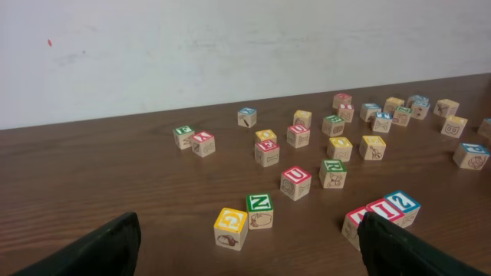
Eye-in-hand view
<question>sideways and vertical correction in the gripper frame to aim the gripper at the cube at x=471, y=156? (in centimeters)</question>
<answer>Move the gripper 34.3 centimeters right and 11.7 centimeters down.</answer>
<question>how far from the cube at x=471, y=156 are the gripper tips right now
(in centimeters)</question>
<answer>Roughly 44.4 centimeters.</answer>
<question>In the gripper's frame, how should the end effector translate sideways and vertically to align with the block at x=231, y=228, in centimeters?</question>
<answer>Shift 1.6 centimeters left and 12.7 centimeters down.</answer>
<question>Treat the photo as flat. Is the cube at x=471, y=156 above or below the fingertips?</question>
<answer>In the photo, the cube at x=471, y=156 is above the fingertips.</answer>
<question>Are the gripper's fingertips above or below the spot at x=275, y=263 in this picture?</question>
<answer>The gripper's fingertips appear above the spot at x=275, y=263 in the picture.</answer>
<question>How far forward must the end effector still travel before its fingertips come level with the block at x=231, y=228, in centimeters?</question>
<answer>Roughly 12.2 centimeters ahead of the tips.</answer>
